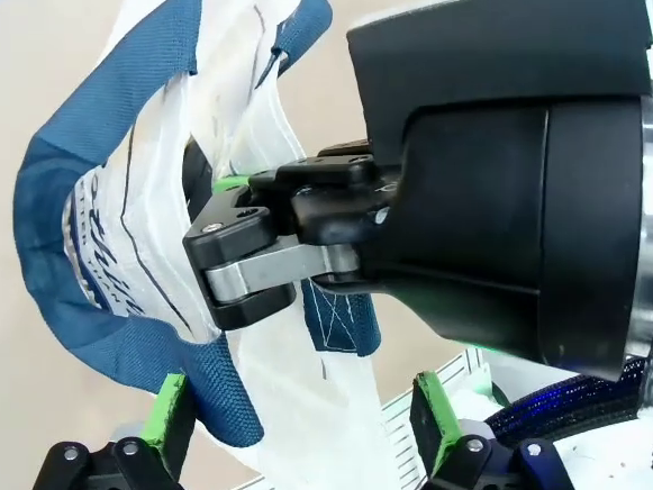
The spot at pixel (549, 301) or the spot at pixel (295, 274): which one is farther away from the camera?
=> the spot at pixel (295, 274)
Say the depth of the spot at pixel (507, 321). Report lengths in millimeters. A rough figure will do. Write numbers in words.
=> sixty-nine millimetres
Report the depth difference of the spot at pixel (148, 393) with respect to the spot at pixel (241, 270). Report lengths in millimeters. A rough figure will do. Write numbers in words.
=> two hundred sixty-nine millimetres
Quick check: how far is the spot at pixel (326, 91) from the spot at pixel (507, 321) (millimeters)? A rough figure will do. Write numbers in words.
=> four hundred fifty-one millimetres
The spot at pixel (489, 470) vs the spot at pixel (326, 91), which is nearer the lens?
=> the spot at pixel (489, 470)
